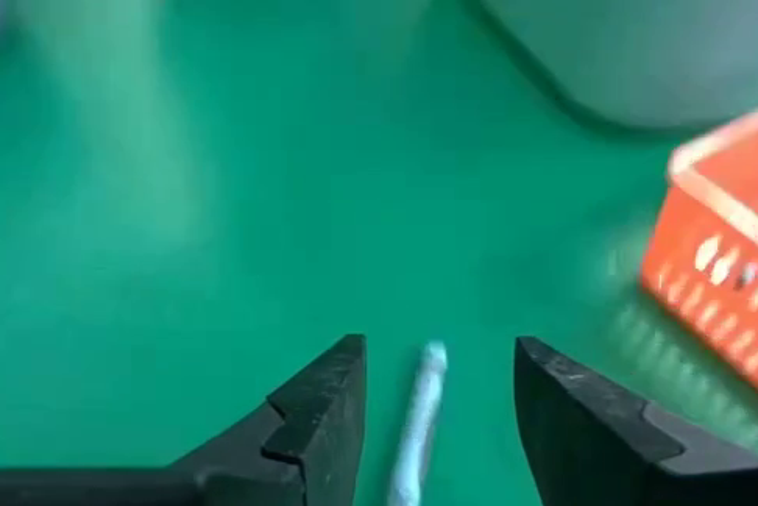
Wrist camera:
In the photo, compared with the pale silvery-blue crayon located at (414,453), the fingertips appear higher.
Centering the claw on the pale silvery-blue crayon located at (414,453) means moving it 0.3 inches left and 1.7 inches down.
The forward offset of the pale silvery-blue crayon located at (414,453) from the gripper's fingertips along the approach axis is 1.0 inches.
